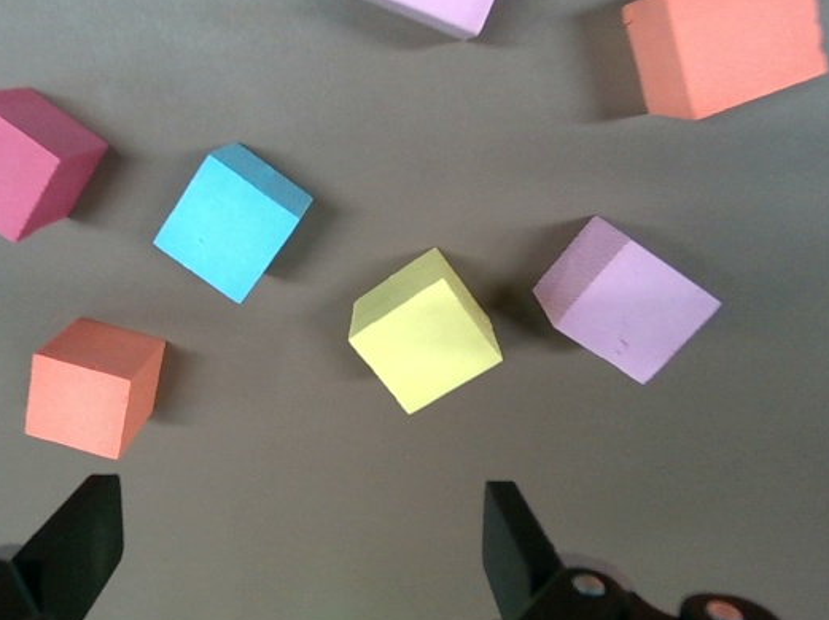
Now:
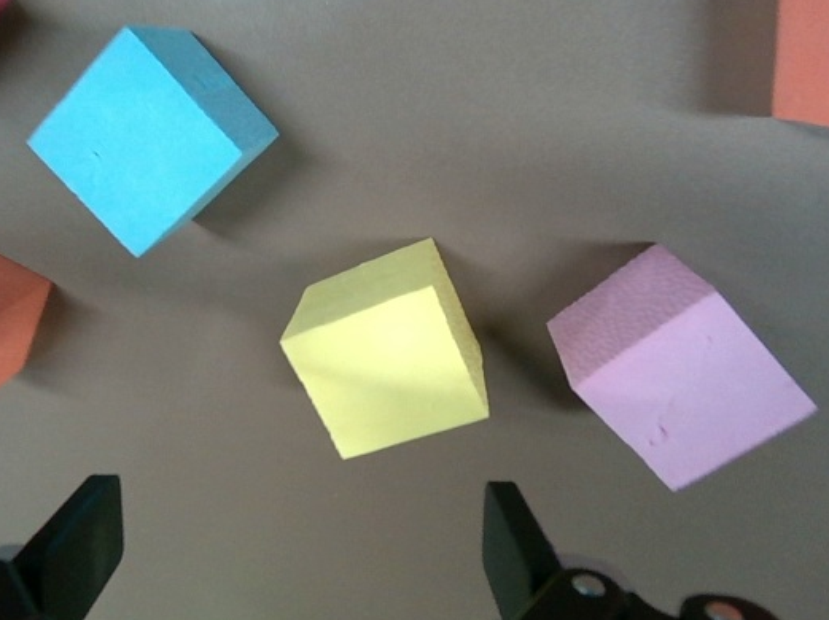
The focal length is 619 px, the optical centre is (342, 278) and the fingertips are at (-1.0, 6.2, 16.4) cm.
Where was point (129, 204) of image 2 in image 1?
[229, 269]
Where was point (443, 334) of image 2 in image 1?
[458, 311]
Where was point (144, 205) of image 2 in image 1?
[239, 268]
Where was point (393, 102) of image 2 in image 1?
[388, 160]
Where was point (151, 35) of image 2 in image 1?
[222, 155]
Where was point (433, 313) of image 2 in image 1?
[448, 298]
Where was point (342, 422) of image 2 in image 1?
[403, 387]
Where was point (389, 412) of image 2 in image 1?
[434, 373]
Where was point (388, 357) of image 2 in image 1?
[424, 334]
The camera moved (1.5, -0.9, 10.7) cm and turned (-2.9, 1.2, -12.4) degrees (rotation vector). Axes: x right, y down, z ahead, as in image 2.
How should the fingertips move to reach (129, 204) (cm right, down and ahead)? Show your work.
In image 1: (229, 269)
Lens distortion: small
Without the rotation = (229, 269) rotated by (2.9, -1.2, 12.4) degrees = (223, 212)
Parallax in x = 223 − 129 = 94 px
Pixels from centre = 223 − 342 = -119 px
Depth = (focal length × move right − pixels from centre × move ahead) ÷ parallax = (619 × 1.5 − (-119) × 10.7) ÷ 94 = (928.5 − (-1273.3)) ÷ 94 = 2201.8 ÷ 94 = 23.4 cm
Right of the camera = (x − centre x) × depth ÷ focal length = (129 − 342) × 23.4 ÷ 619 = -8.1 cm
Down from the camera = (y − centre y) × depth ÷ focal length = (204 − 278) × 23.4 ÷ 619 = -2.8 cm
From the fingertips = (right, down, depth) − fingertips = (-8.1, -2.8, 23.4) − (-1.0, 6.2, 16.4) = (-7.1, -9.0, 7.0) cm
Would closing now pinch that exact spot? no
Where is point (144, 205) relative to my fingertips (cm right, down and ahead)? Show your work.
In image 1: (239, 268)
Lens distortion: small
Without the rotation = (239, 268) rotated by (2.9, -1.2, 12.4) degrees = (233, 213)
Parallax in x = 233 − 144 = 89 px
Pixels from centre = 233 − 342 = -109 px
Depth = (focal length × move right − pixels from centre × move ahead) ÷ parallax = (619 × 1.5 − (-109) × 10.7) ÷ 89 = (928.5 − (-1166.3)) ÷ 89 = 2094.8 ÷ 89 = 23.5 cm
Right of the camera = (x − centre x) × depth ÷ focal length = (144 − 342) × 23.5 ÷ 619 = -7.5 cm
Down from the camera = (y − centre y) × depth ÷ focal length = (205 − 278) × 23.5 ÷ 619 = -2.8 cm
From the fingertips = (right, down, depth) − fingertips = (-7.5, -2.8, 23.5) − (-1.0, 6.2, 16.4) = (-6.5, -9.0, 7.1) cm
Would closing now pinch that exact spot? no
